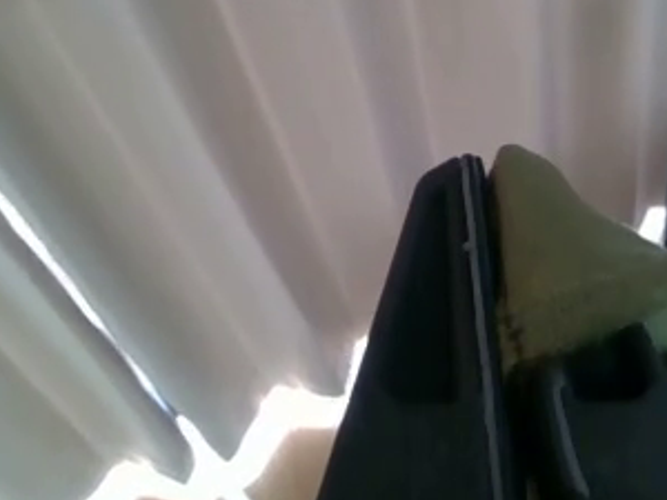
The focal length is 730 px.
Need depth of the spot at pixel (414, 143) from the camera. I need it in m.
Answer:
0.868 m.
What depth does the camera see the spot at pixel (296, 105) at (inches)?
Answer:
31.0 in.
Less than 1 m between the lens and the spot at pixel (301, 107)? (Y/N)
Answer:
Y.
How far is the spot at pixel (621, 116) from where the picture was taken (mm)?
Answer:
948 mm.
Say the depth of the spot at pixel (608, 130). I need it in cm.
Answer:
95.7 cm.
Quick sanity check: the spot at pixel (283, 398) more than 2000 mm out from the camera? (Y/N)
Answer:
N.
